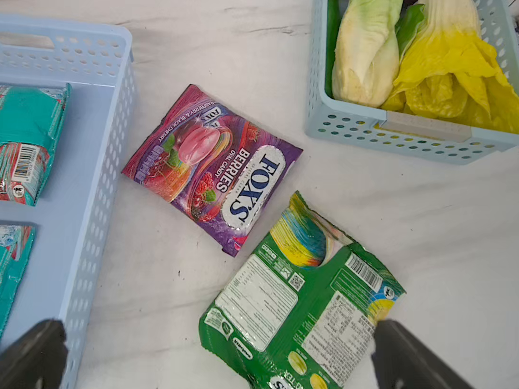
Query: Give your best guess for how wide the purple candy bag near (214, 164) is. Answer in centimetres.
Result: 14.5 centimetres.
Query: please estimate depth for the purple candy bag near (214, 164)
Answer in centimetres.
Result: 34.1 centimetres.
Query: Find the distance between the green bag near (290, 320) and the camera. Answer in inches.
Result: 11.6 inches.
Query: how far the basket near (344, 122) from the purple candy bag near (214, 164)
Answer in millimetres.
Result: 144 millimetres.
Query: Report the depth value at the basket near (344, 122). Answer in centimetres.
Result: 33.9 centimetres.
